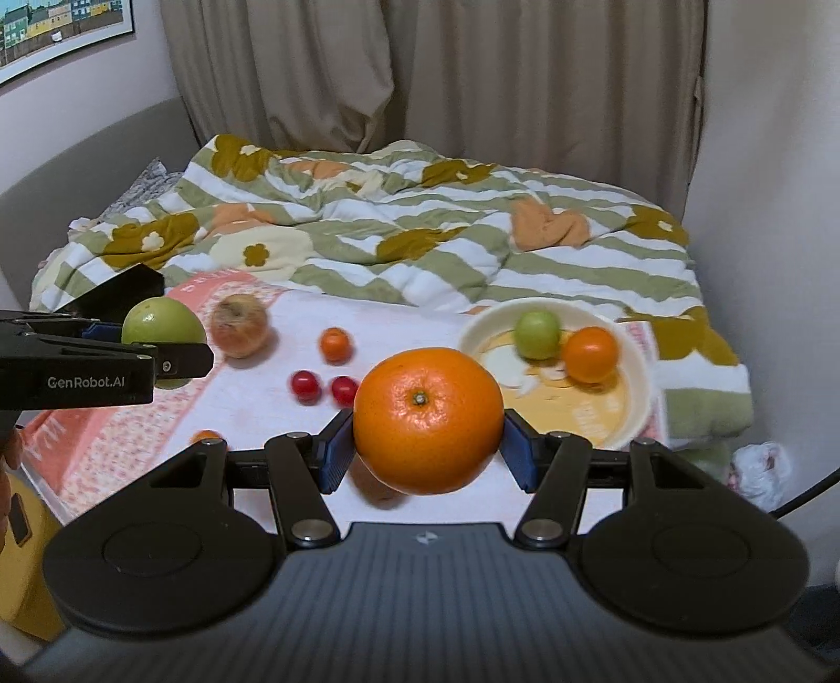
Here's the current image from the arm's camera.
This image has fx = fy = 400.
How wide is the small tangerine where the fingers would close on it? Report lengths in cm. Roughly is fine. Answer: 4
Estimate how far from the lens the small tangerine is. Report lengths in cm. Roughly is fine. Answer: 40
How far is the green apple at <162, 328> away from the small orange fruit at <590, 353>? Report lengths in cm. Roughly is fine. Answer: 34
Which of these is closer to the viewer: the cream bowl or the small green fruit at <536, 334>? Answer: cream bowl
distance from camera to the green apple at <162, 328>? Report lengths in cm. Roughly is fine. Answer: 17
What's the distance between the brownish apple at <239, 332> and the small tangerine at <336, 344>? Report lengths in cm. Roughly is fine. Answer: 11
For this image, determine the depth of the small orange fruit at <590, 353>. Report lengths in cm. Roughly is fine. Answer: 35
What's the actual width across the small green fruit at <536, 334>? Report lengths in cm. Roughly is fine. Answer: 5
